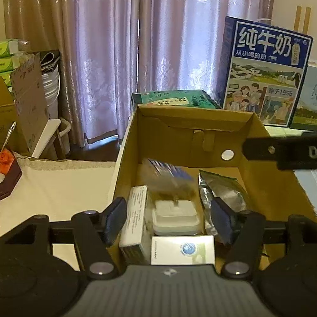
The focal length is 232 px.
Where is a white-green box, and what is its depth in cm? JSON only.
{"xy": [183, 250], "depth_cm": 23.8}
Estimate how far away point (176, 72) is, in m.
1.478
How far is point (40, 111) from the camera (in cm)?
108.9
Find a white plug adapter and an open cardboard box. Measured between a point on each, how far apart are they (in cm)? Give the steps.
White plug adapter: pixel (175, 216), depth ≈ 31.1 cm
Open cardboard box: pixel (275, 190), depth ≈ 30.4 cm
Gap across the image ≈ 14.7 cm
Depth gap = 31.1 - 30.4 = 0.7 cm
Total distance = √(gap across the image² + depth gap²) = √(14.7² + 0.7²) = 14.7 cm
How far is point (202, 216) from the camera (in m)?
0.339
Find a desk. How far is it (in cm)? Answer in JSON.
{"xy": [48, 192], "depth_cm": 71.6}
